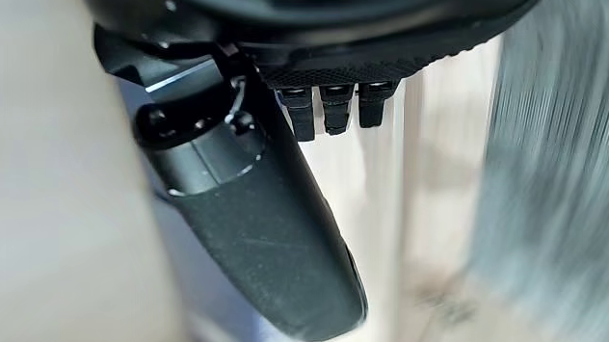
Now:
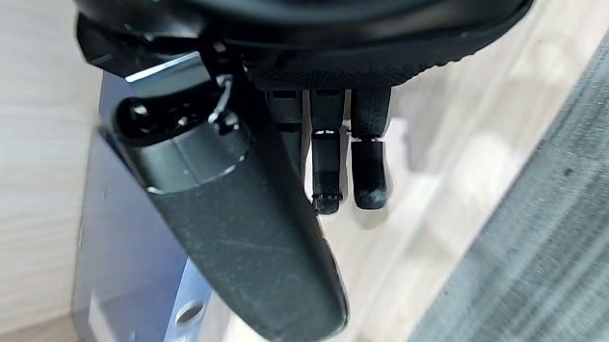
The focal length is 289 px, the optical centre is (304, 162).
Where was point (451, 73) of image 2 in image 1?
hidden
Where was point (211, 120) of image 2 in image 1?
moved
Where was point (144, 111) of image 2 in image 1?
on the gripper
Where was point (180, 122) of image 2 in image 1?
on the gripper
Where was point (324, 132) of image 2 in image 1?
moved
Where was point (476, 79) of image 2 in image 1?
hidden
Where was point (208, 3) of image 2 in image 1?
on the gripper
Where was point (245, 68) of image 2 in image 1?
on the gripper
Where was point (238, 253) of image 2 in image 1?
on the gripper
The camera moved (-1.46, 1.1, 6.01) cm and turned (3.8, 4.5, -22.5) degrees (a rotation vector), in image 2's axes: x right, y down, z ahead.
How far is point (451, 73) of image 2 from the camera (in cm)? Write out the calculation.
In image 1: hidden, so can't triangulate
Depth by eye ~ 12.7 cm
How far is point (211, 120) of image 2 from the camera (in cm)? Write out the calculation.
In image 1: it moved, so can't triangulate
Depth by eye ~ 5.4 cm
